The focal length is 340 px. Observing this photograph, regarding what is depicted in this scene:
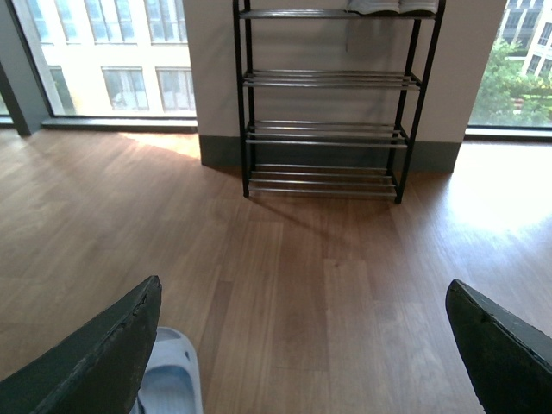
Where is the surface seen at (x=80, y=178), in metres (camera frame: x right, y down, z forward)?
(-0.701, -0.116, 1.224)

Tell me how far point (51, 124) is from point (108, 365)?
6.185ft

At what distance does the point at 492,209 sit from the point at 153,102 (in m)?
1.409

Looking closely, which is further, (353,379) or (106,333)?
(353,379)

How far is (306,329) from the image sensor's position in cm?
68.6

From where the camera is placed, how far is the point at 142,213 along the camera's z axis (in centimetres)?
103.1

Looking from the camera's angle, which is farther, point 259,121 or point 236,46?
point 259,121

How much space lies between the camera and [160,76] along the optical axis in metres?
1.487

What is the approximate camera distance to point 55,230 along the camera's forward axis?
3.147ft

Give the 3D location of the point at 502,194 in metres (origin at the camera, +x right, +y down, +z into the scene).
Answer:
(0.744, -0.055, 1.120)

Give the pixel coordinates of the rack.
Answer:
[324,130]

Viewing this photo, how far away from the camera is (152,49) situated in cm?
143.3

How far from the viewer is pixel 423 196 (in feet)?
3.671

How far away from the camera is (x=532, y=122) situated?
4.795 feet

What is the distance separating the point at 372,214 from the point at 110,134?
1269 mm

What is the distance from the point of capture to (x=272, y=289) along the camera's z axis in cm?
77.6

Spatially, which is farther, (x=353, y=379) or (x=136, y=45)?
(x=136, y=45)

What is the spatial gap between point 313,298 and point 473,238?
50.0cm
